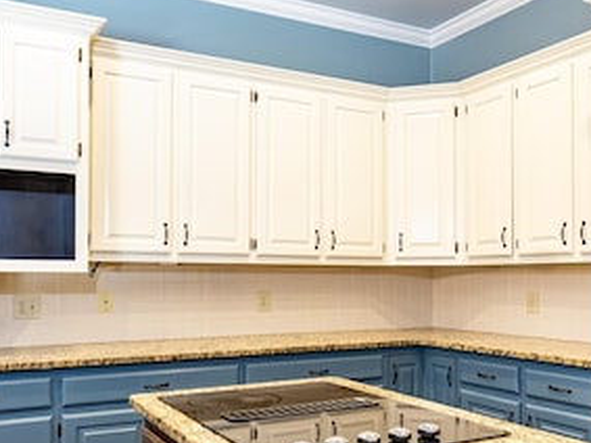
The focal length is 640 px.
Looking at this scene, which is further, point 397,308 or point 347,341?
point 397,308

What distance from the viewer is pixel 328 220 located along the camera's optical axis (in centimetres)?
365

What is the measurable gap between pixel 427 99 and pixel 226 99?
121cm

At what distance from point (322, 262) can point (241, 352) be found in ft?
2.69

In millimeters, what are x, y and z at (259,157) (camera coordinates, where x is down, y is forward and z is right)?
(-336, 3477, -194)

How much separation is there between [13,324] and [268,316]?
1404 millimetres

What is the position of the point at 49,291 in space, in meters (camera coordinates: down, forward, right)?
(0.36, 3.20, -1.24)

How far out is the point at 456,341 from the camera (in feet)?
11.4

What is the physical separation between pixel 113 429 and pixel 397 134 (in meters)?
2.28

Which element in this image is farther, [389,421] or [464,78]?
[464,78]

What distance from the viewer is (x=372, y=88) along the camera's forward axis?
3839 millimetres

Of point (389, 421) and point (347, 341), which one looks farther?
point (347, 341)

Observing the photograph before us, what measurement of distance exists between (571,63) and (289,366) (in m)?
2.00

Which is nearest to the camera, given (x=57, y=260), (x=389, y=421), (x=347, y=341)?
(x=389, y=421)

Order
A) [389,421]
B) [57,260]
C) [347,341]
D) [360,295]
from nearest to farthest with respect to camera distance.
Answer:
[389,421], [57,260], [347,341], [360,295]

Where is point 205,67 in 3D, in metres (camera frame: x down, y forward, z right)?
(-0.78, 3.35, -0.46)

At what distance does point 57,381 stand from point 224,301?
1180mm

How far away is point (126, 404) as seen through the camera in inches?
110

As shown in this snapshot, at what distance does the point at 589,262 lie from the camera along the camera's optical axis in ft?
9.96

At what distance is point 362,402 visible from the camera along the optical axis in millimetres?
1779

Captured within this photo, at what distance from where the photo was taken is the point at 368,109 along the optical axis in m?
3.82

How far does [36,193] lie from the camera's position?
2.89 m

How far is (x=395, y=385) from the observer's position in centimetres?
349
